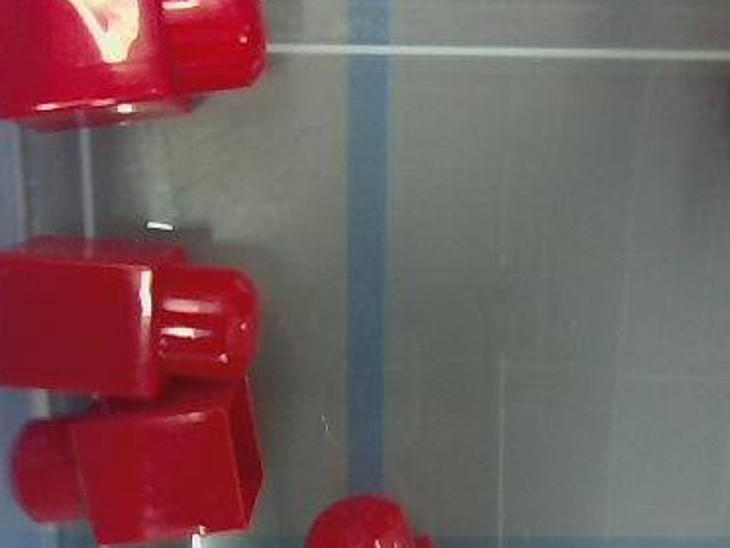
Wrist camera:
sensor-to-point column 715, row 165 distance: 23.4 centimeters.
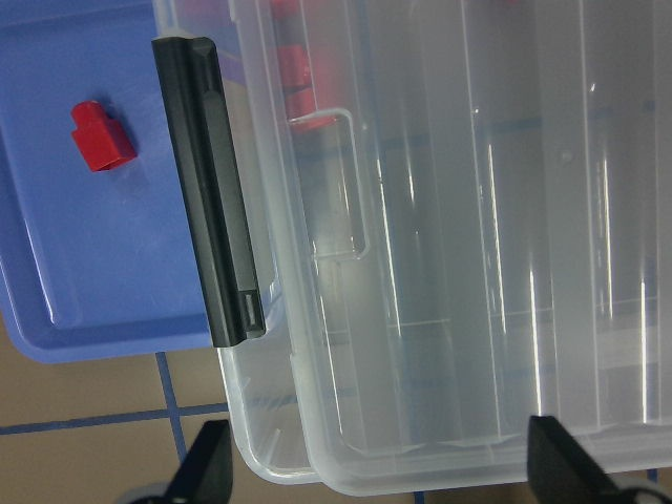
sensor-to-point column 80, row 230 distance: 46.6 centimeters.
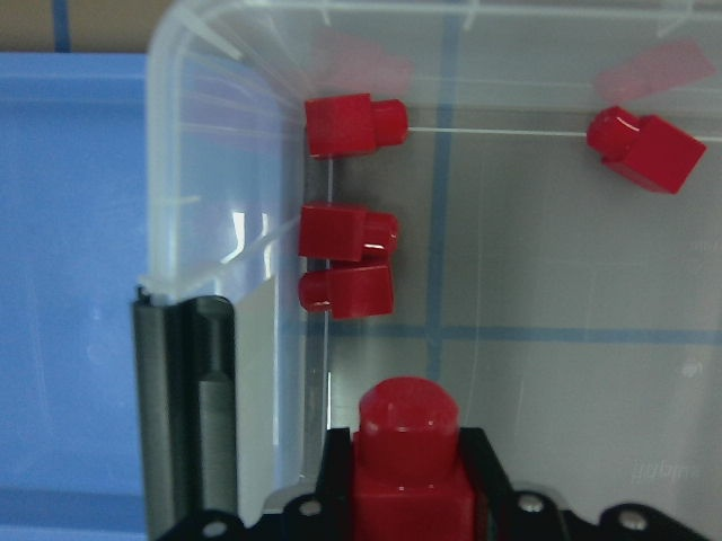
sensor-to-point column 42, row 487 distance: 39.5 centimeters.
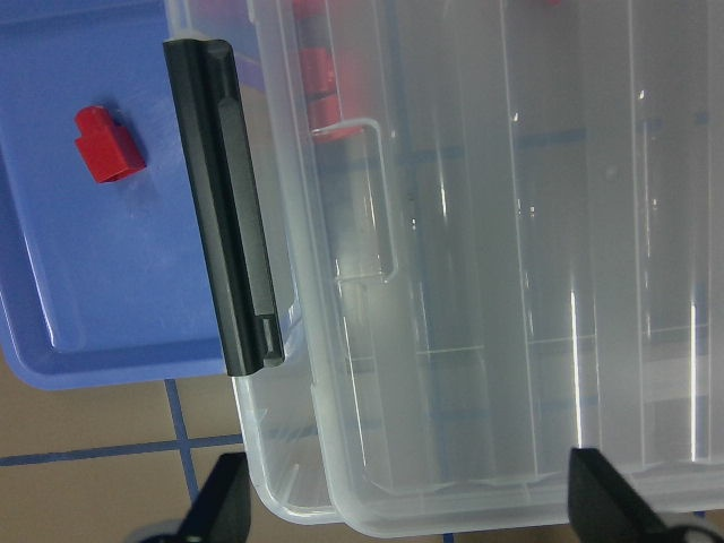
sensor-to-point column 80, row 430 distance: 50.3 centimeters.
